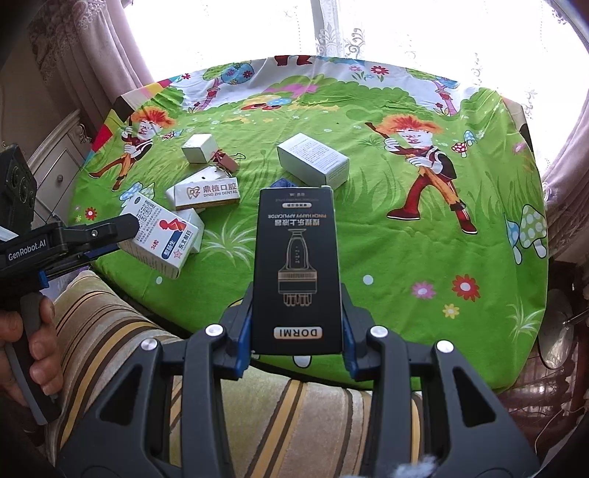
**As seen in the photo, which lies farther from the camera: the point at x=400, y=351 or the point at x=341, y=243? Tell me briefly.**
The point at x=341, y=243 sits farther back.

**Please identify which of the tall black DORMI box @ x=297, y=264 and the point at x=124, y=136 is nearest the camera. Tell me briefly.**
The tall black DORMI box @ x=297, y=264.

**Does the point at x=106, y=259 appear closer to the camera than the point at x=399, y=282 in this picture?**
no

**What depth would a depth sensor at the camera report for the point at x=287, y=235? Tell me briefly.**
The camera is 10.6 cm from the point at x=287, y=235.

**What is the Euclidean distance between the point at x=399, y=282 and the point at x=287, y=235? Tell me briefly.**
Close to 14.2 cm.

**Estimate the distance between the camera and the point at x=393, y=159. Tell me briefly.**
Around 29.2 cm.

